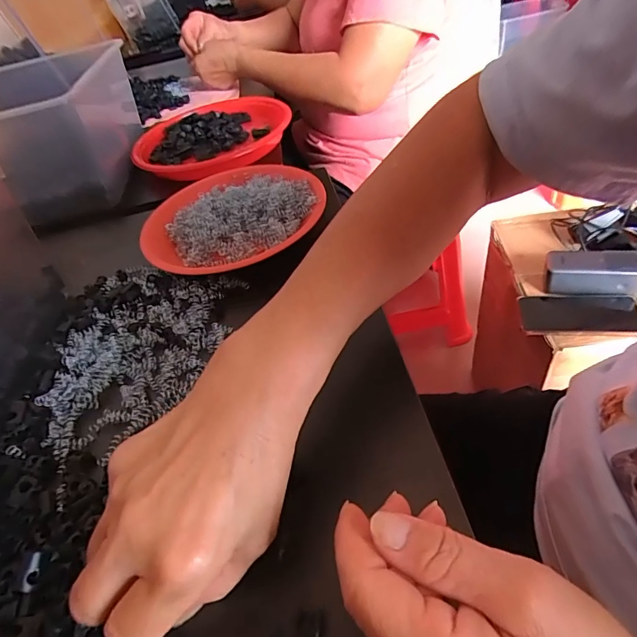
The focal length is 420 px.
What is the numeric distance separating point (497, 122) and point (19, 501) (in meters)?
0.380

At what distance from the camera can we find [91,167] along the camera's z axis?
54.4 centimetres

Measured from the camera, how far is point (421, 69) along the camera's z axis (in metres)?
0.771

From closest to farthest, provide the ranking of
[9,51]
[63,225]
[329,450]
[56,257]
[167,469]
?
[167,469] → [329,450] → [56,257] → [63,225] → [9,51]

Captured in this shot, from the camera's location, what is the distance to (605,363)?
37.7 cm

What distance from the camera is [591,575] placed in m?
0.293

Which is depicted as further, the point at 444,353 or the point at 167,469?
the point at 444,353

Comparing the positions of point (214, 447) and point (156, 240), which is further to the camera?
point (156, 240)

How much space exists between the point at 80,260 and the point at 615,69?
0.555 metres

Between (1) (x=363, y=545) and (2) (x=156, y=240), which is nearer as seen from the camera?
(1) (x=363, y=545)

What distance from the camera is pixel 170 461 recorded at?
0.188 m

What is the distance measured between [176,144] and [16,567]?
1.938 ft

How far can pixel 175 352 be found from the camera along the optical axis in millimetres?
347

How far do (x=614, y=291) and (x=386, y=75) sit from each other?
48.7cm

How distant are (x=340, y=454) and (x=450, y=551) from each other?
14.3 cm

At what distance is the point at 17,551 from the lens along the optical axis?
25.3 centimetres

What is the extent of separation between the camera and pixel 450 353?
1.245m

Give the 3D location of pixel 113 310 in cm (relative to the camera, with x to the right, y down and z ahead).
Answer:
(-19.4, -0.8, 39.9)

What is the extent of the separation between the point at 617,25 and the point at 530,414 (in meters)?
0.404

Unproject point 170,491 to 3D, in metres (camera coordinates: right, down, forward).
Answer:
(-0.062, 0.073, 0.178)

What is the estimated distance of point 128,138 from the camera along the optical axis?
72.7 cm

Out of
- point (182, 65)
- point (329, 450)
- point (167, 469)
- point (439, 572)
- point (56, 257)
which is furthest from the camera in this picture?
point (182, 65)

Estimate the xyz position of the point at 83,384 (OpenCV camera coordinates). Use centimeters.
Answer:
(-18.6, 5.2, 33.5)
